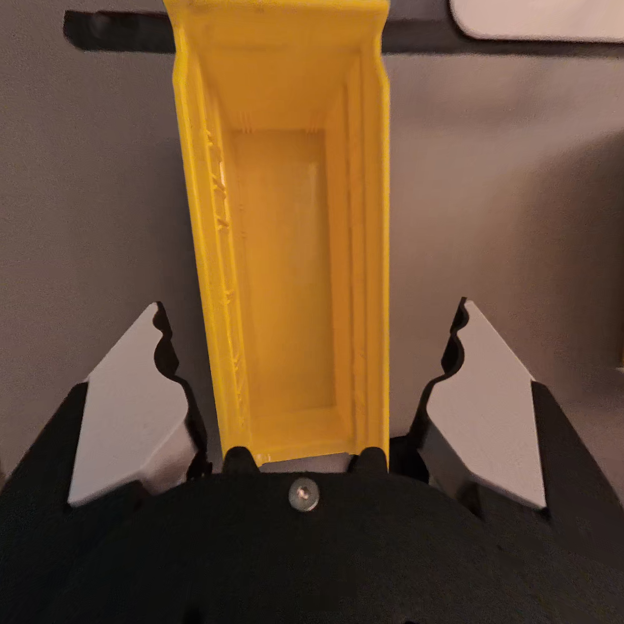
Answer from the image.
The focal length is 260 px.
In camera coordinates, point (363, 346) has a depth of 188 millimetres.
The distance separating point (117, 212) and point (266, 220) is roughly 123 millimetres.
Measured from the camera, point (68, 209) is 215 millimetres away.
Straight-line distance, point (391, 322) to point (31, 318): 325 millimetres.
